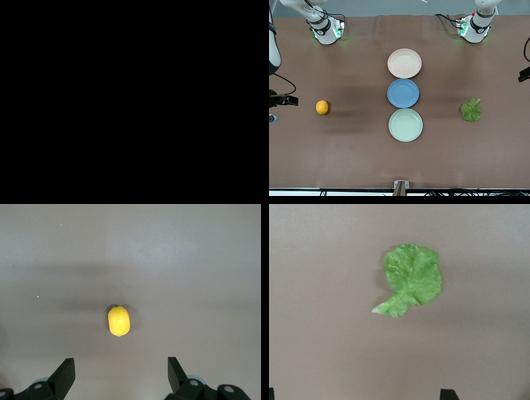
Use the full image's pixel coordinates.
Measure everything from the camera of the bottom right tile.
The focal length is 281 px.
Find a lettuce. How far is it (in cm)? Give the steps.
Pixel: (413, 279)
Opposite edges: (403, 315), (418, 246)
Size in the image = sqrt((418 - 403)^2 + (315 - 246)^2) = 71 px
True size ≈ 14.4 cm
Distance = focal length * true size / size in the image = 281 * 14.4 / 71 = 57.0 cm
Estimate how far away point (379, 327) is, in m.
0.60
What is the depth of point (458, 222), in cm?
54.8
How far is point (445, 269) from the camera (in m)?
0.57
